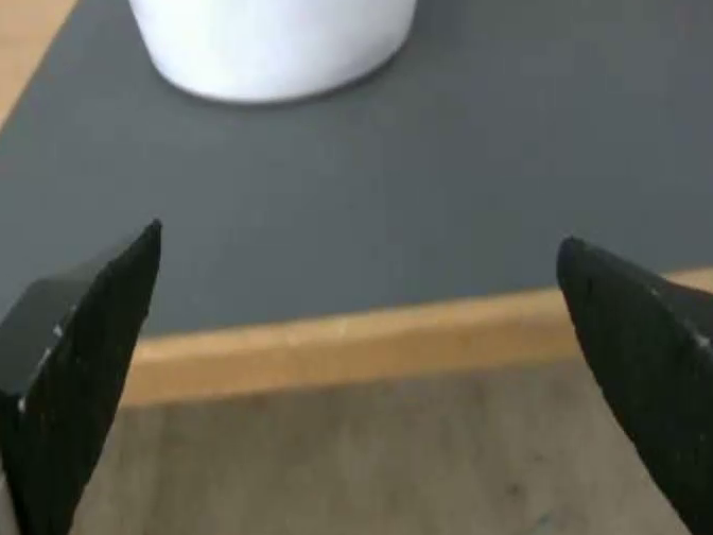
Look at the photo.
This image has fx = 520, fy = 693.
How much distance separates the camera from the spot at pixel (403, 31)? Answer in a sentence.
I'd say 33.8 cm.
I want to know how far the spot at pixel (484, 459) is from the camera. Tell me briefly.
Close to 111.5 cm.
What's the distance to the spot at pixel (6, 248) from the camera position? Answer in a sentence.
It's 24.1 cm away.
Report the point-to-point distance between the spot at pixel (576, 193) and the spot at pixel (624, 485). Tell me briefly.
Best guess: 99.4 cm.
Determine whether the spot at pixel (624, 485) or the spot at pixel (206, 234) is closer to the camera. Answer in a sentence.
The spot at pixel (206, 234) is closer to the camera.
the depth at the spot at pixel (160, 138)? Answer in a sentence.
Its depth is about 29.4 cm.
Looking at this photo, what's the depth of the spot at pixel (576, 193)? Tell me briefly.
Roughly 25.6 cm from the viewpoint.
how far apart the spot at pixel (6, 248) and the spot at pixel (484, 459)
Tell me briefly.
102.5 cm
